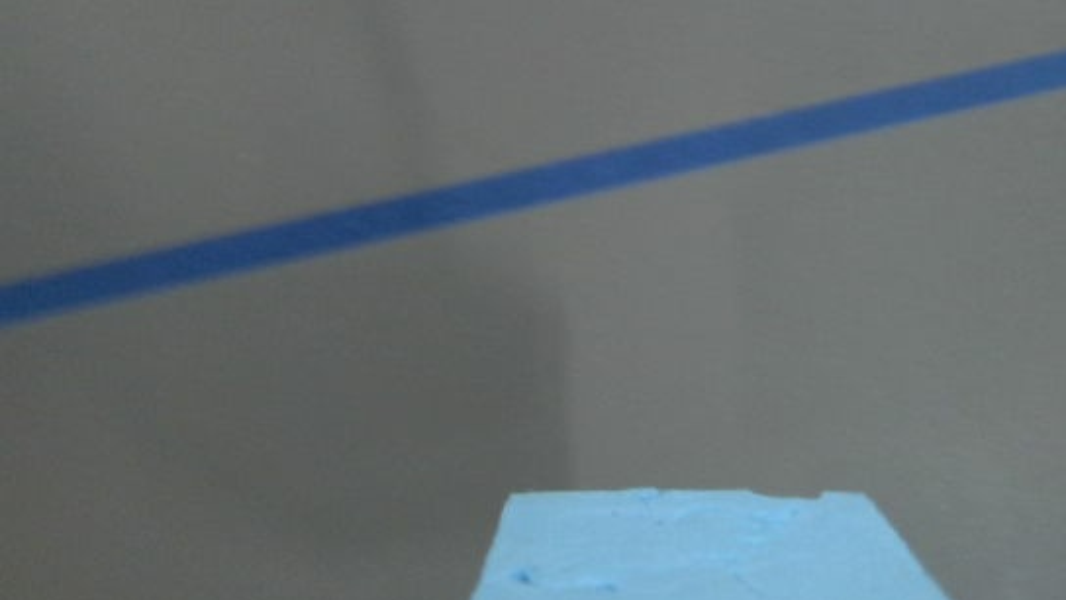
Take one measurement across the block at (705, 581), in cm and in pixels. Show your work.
Actual size ≈ 6.2 cm
Edge pixels: (481, 581), (931, 581)
Size in pixels = 931 - 481 = 450 px
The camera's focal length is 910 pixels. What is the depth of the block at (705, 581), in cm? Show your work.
Distance = focal length · actual size / size in pixels = 910 · 6.2 / 450 = 12.5 cm
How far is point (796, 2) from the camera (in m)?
0.24
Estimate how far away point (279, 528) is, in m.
0.22
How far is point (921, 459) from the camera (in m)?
0.24
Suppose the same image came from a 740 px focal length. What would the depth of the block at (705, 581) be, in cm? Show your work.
Distance = focal length · actual size / size in pixels = 740 · 6.2 / 450 = 10.2 cm
